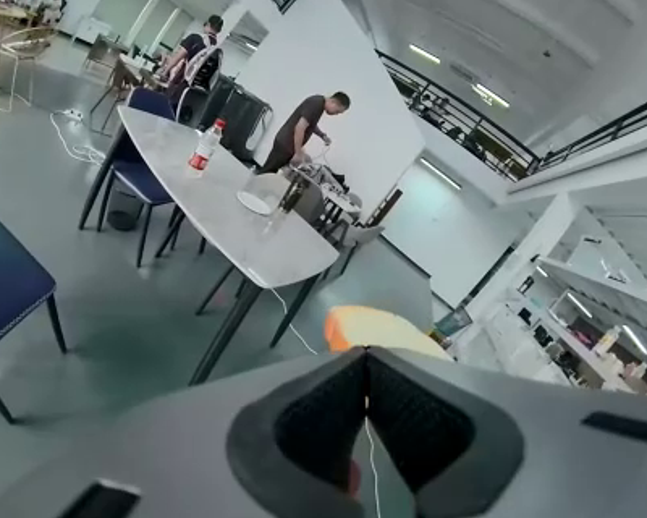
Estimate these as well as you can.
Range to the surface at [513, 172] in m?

Depth: 3.73 m.

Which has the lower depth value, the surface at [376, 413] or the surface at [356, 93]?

That would be the surface at [376, 413].

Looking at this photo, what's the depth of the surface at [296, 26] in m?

3.39 m, roughly.

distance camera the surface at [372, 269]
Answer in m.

The camera is 3.71 m from the surface at [372, 269].

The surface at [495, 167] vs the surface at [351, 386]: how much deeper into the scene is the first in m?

The surface at [495, 167] is farther by 3.74 m.

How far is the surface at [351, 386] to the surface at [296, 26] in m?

approx 5.50 m

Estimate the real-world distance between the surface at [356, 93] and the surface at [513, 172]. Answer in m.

Looks like 3.46 m.

